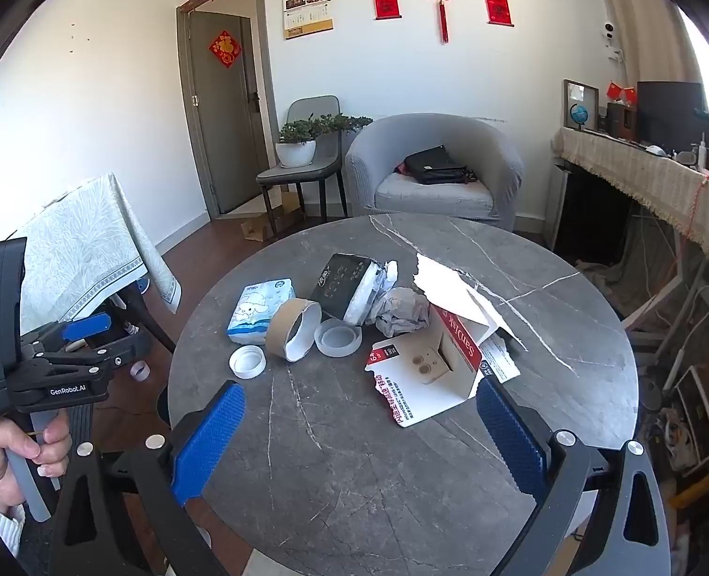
Is pixel column 431, row 458 or is pixel column 227, row 205 the farther one from the camera? Answer: Pixel column 227, row 205.
Which is further off, pixel column 353, row 65 or pixel column 156, row 374? Answer: Pixel column 353, row 65.
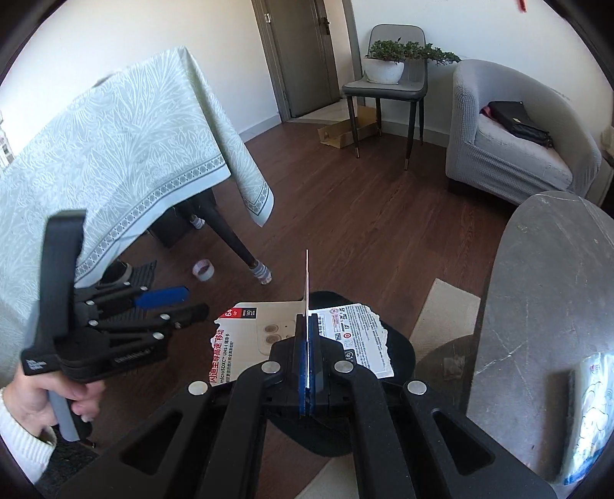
Is pixel column 209, row 166 or is pixel column 250, row 371 the farther one from the camera? Answer: Pixel column 209, row 166.
Which is further off, pixel column 162, row 334 or pixel column 148, row 108? Answer: Pixel column 148, row 108.
